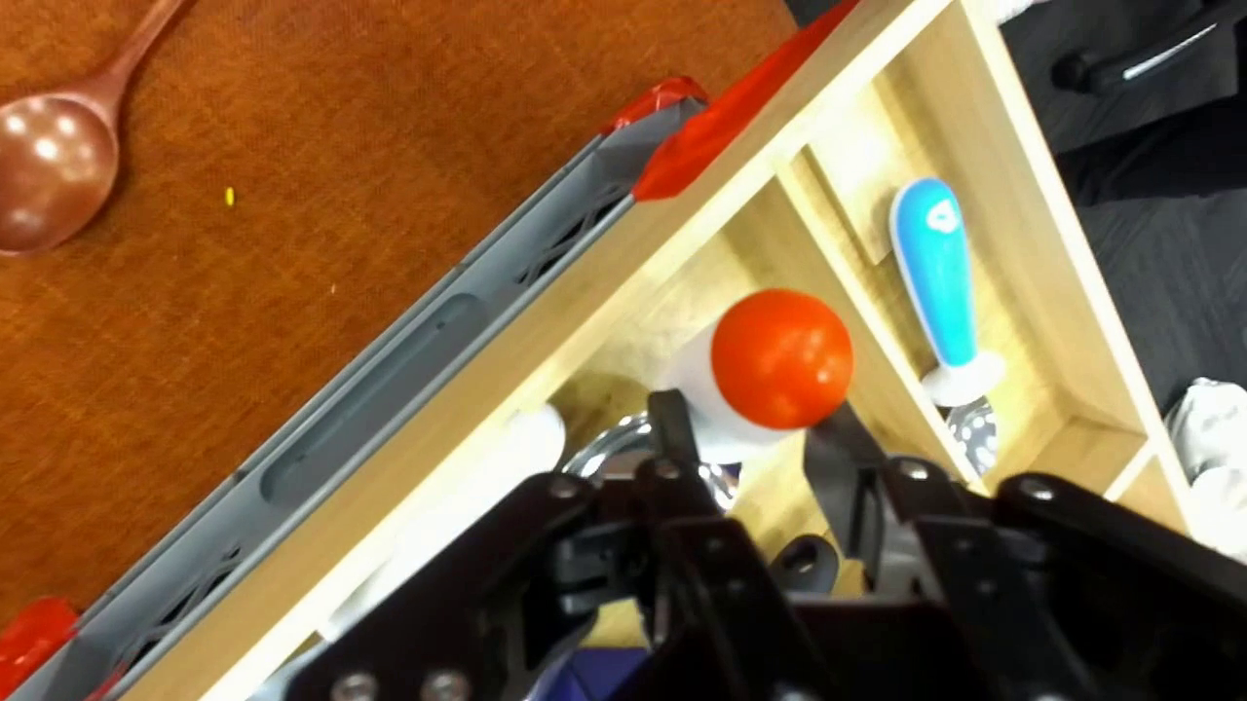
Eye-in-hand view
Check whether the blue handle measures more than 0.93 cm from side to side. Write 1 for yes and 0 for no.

1

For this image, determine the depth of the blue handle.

That's 24.1 cm.

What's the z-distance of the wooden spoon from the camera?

Estimated at 25.3 cm.

